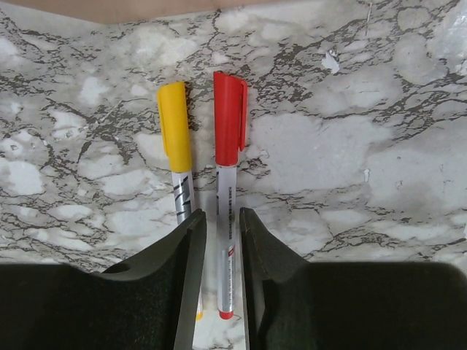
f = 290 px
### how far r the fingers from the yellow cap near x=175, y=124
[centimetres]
5.1 centimetres

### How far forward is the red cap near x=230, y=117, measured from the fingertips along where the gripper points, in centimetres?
2.2 centimetres

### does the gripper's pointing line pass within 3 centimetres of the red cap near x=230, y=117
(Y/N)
N

